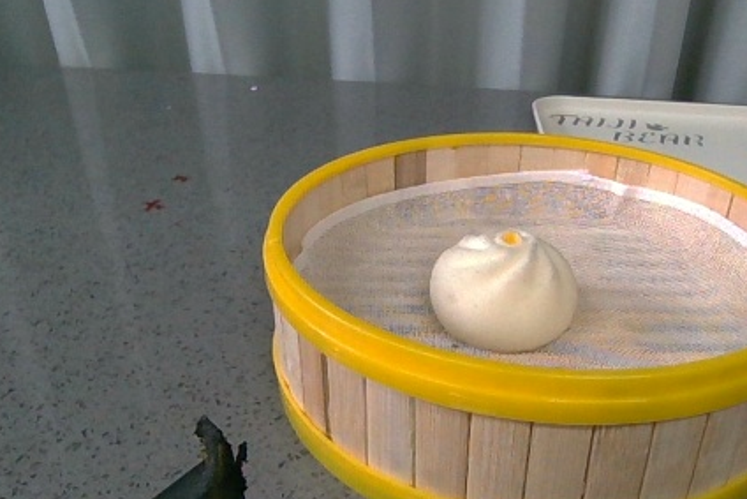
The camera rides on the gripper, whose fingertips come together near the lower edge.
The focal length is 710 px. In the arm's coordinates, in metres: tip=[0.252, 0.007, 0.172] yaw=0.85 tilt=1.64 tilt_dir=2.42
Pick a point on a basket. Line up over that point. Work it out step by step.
Basket: at (413, 424)
Spot straight below the gripper: below the picture
Gap right in the picture ≈ -0.022 m
Gap up in the picture ≈ 0.092 m
Picture right, in the arm's axes = (cos(yaw), sin(yaw)) = (cos(0.85), sin(0.85)) = (0.660, 0.751)
Picture up, in the arm's axes = (-sin(yaw), cos(yaw)) = (-0.751, 0.660)
Move = gap right × picture right + gap up × picture up = -0.022 × (0.660, 0.751) + 0.092 × (-0.751, 0.660) = (-0.084, 0.044) m
Goal = tip + move = (0.252, 0.007) + (-0.084, 0.044) = (0.168, 0.051) m
Length of the move = √((-0.084)² + 0.044²) = 0.095 m
Lined up to begin with (within 0.02 m)? 0.095 ≥ 0.02, so no
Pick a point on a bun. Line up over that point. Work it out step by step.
Bun: at (506, 288)
Spot straight below the gripper: below the picture
Gap right in the picture ≈ 0.008 m
Gap up in the picture ≈ 0.156 m
Picture right, in the arm's axes = (cos(yaw), sin(yaw)) = (cos(0.85), sin(0.85)) = (0.660, 0.751)
Picture up, in the arm's axes = (-sin(yaw), cos(yaw)) = (-0.751, 0.660)
Move = gap right × picture right + gap up × picture up = 0.008 × (0.660, 0.751) + 0.156 × (-0.751, 0.660) = (-0.112, 0.109) m
Goal = tip + move = (0.252, 0.007) + (-0.112, 0.109) = (0.140, 0.116) m
Length of the move = √((-0.112)² + 0.109²) = 0.156 m
Lined up to begin with (within 0.02 m)? 0.156 ≥ 0.02, so no
